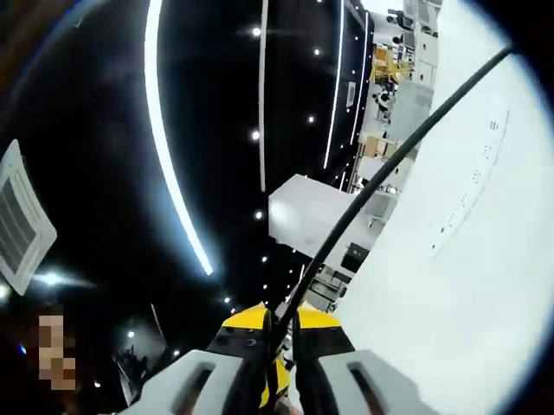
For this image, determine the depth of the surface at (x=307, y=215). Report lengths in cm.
The surface at (x=307, y=215) sits about 306.7 centimetres away.
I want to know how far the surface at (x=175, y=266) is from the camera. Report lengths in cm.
Maybe 251.0 centimetres.
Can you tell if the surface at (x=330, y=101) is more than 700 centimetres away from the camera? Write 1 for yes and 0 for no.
0
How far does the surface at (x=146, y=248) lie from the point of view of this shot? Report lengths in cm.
Close to 200.1 centimetres.
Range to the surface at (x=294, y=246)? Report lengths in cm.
That's 354.2 centimetres.
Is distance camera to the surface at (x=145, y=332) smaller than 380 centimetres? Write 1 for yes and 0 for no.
1
